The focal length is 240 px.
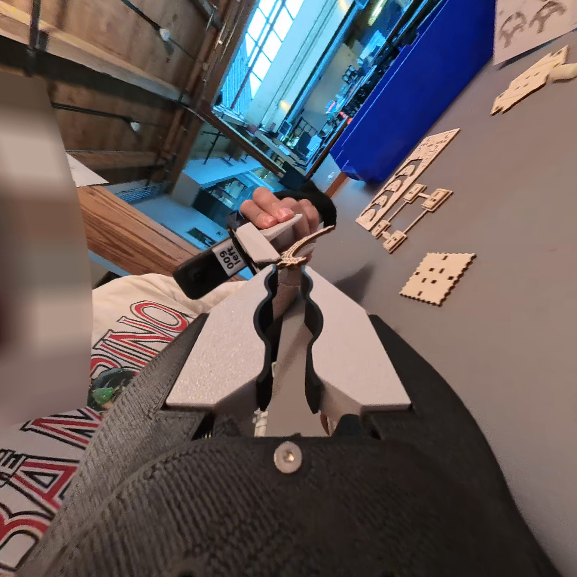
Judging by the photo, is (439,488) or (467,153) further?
(467,153)

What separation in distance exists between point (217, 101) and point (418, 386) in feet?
20.498

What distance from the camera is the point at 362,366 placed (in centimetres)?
7.3

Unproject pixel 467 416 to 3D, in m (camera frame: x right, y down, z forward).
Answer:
(0.045, 0.032, 0.061)

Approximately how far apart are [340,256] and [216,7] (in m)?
5.177

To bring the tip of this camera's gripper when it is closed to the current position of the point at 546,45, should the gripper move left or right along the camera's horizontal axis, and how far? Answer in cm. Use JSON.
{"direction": "right", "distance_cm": 27.7}

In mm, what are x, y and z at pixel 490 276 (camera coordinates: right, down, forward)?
(134, -8, 161)

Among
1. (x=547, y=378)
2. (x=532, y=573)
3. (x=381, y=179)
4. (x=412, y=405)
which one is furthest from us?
(x=381, y=179)

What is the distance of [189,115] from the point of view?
4.614m

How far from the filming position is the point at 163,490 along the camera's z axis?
4.5 centimetres

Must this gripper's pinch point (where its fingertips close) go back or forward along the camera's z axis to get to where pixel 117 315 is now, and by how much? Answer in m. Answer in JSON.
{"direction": "forward", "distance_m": 0.221}

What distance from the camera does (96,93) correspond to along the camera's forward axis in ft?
10.003

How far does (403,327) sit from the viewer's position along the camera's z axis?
0.200 meters

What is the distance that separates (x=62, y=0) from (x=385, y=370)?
4.015 metres

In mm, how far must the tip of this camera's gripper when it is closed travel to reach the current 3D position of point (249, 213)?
115

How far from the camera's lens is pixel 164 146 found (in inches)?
186.15

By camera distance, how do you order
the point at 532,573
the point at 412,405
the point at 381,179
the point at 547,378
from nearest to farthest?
the point at 532,573, the point at 412,405, the point at 547,378, the point at 381,179

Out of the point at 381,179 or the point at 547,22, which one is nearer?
the point at 547,22

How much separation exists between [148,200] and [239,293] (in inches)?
218.34

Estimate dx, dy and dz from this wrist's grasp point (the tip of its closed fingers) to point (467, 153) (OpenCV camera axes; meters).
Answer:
(0.199, -0.136, 0.117)

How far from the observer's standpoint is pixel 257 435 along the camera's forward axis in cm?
31.6

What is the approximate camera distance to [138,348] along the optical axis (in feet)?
1.140

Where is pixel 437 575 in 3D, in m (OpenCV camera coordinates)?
(0.023, 0.043, 0.037)

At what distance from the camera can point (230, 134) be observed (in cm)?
480.0

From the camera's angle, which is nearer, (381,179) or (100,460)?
(100,460)

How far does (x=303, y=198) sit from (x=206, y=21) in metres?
5.735

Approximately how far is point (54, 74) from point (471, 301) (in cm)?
411.1
